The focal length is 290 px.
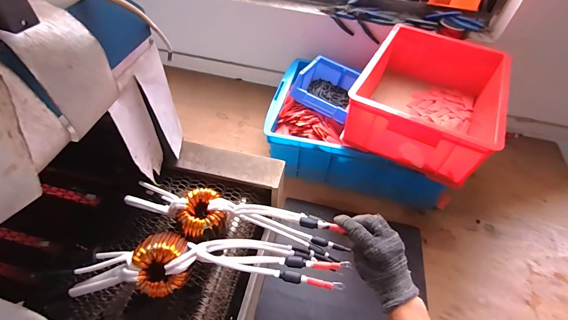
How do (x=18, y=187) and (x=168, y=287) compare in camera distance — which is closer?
(x=18, y=187)

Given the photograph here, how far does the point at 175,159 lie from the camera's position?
579 millimetres

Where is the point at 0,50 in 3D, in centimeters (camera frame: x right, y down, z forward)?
(-24.3, -9.3, 24.7)

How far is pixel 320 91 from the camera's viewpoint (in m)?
0.879

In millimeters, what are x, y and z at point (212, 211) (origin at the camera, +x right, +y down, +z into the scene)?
(-116, 83, 467)

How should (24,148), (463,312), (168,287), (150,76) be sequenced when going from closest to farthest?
(24,148) → (168,287) → (150,76) → (463,312)

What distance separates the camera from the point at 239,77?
3.835 feet

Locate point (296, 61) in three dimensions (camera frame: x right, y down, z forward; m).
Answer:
(0.042, -0.328, 0.966)

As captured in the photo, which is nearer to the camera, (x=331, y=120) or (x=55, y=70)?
(x=55, y=70)

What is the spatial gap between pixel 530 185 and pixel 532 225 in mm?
118

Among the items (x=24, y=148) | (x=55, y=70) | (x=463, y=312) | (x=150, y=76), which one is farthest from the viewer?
(x=463, y=312)

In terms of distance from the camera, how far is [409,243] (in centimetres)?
73.0

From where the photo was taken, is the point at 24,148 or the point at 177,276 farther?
the point at 177,276

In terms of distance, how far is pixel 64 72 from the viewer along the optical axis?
29.1 cm

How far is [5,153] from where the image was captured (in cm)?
24.6

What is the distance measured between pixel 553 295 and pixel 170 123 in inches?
37.30

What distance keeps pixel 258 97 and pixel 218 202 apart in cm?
74.1

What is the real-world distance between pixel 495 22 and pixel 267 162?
0.826m

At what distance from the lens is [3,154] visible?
245 mm

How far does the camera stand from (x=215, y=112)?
3.336 feet

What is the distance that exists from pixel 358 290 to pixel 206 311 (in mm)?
320

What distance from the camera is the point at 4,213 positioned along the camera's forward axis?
255mm

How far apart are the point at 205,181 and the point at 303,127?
1.048ft
